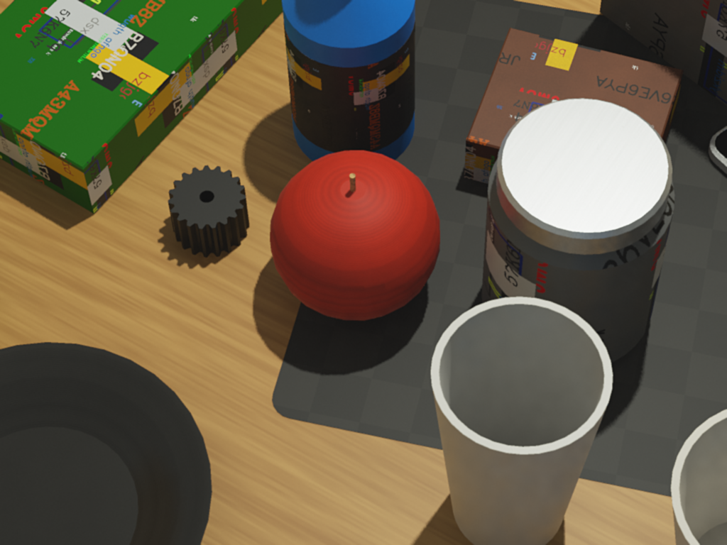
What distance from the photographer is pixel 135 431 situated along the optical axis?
0.793m

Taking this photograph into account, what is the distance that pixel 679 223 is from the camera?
0.858m

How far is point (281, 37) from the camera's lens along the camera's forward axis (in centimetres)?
92.5

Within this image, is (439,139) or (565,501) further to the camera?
(439,139)

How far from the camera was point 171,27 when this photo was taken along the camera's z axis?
2.894ft

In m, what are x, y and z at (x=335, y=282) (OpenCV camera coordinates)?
(-0.012, 0.004, 0.785)

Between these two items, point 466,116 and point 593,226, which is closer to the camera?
point 593,226

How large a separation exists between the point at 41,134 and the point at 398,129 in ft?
0.543

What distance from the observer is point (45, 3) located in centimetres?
89.2

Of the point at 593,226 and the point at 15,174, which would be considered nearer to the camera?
the point at 593,226

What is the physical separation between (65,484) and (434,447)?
6.26 inches

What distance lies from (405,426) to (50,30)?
0.261 meters

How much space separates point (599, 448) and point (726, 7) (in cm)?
21.4

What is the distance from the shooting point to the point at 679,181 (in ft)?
2.857

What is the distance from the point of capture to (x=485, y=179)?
87.0cm

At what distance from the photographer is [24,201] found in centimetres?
87.3

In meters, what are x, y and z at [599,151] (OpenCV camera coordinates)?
(0.096, -0.049, 0.748)
